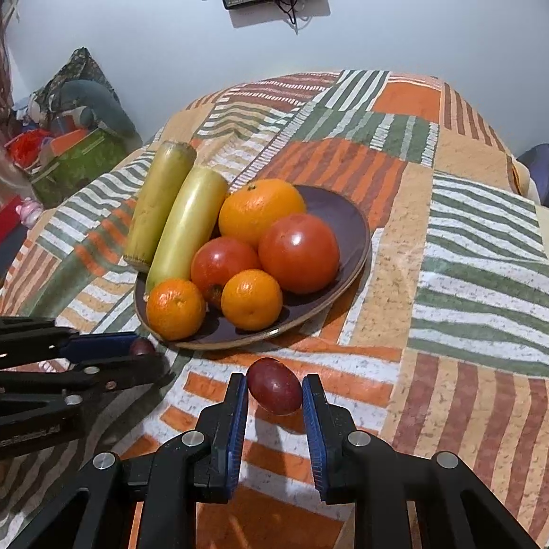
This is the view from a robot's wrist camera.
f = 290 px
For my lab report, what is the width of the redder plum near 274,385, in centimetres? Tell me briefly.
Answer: The true width of the redder plum near 274,385 is 1.9 cm.
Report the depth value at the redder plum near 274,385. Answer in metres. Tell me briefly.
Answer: The camera is separated from the redder plum near 274,385 by 0.112 m.
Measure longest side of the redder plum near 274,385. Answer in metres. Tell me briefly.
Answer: The physical length of the redder plum near 274,385 comes to roughly 0.027 m.
